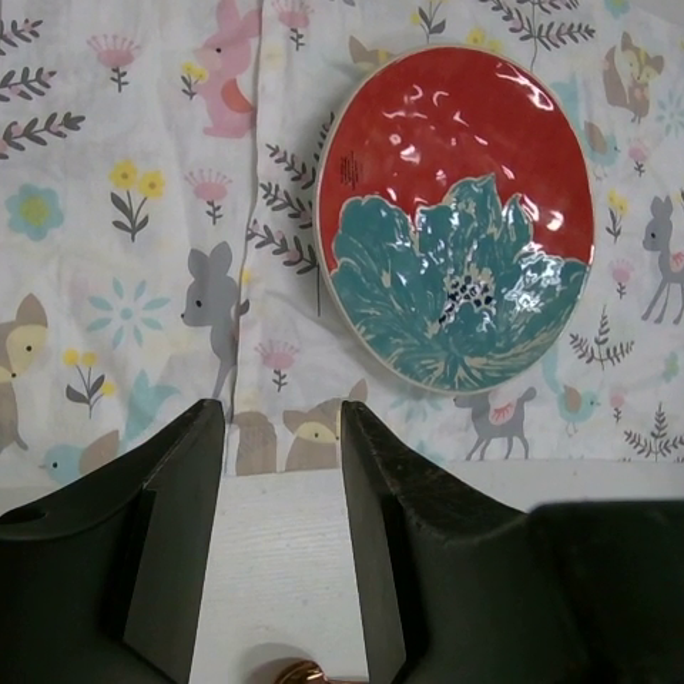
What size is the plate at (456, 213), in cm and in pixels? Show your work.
Actual span ≈ 21.1 cm
Edge pixels: (454, 47), (454, 392)
Span in pixels = 392 − 47 = 345 px
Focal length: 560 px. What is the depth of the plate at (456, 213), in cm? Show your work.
Distance from the camera = focal length × actual span ÷ span in pixels = 560 × 21.1 ÷ 345 = 34.2 cm
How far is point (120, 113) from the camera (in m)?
0.28
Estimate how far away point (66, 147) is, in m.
0.28
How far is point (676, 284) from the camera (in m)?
0.46
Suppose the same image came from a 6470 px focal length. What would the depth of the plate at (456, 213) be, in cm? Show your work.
Distance from the camera = focal length × actual span ÷ span in pixels = 6470 × 21.1 ÷ 345 = 395.7 cm
